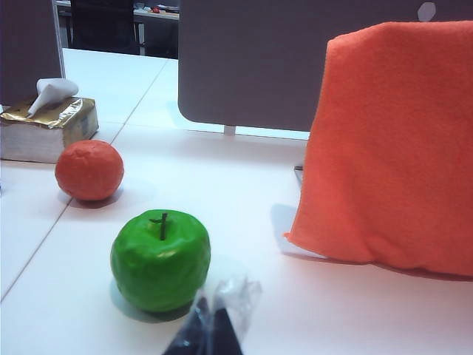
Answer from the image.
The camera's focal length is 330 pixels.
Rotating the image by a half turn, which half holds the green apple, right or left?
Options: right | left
right
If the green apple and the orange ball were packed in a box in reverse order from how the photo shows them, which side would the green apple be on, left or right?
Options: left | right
left
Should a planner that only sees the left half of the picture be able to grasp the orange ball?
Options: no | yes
yes
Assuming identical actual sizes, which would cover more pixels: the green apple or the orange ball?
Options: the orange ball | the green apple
the green apple
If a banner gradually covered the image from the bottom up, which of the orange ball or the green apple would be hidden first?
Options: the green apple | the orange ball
the green apple
